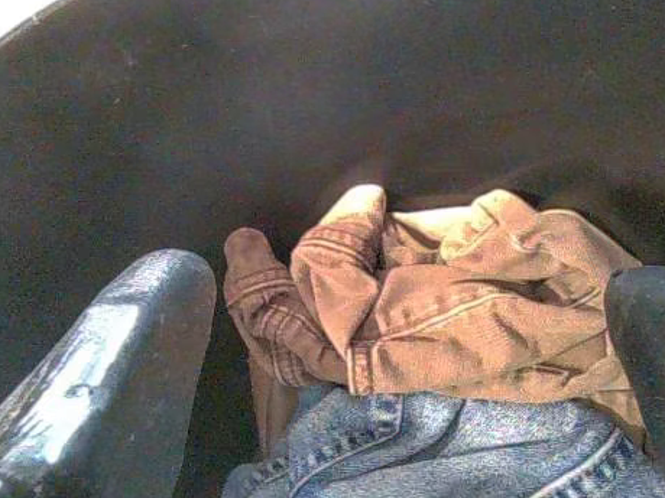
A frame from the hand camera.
The distance between the lens and point column 483, row 430 is 22 cm.
Point column 444, row 380 appears at a camera distance of 22 cm.
Seen from the camera, point column 310, row 344 lies at a depth of 25 cm.
In the comparison between point column 12, row 208 and point column 302, row 410, the closer to the camera is point column 12, row 208.
Measured from the camera, point column 7, row 207 is 23 cm away.
The picture puts point column 467, row 427 at a depth of 23 cm.
